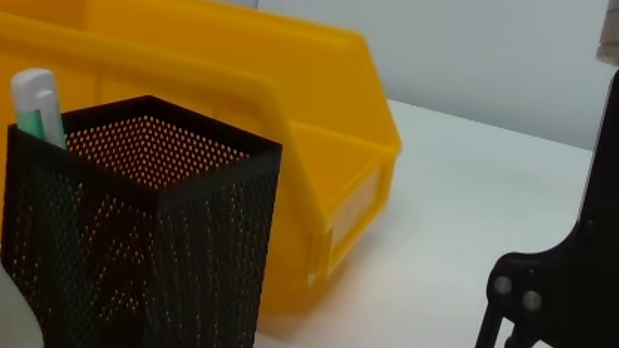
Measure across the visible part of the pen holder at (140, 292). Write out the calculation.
Real size ~ 9.6 cm
Opposite edges: (1, 261), (262, 277)
Apparent size = sqrt((262 - 1)**2 + (277 - 261)**2) = 261 px
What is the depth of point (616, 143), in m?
0.263
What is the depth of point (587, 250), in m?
0.266
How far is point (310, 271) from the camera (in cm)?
41.1
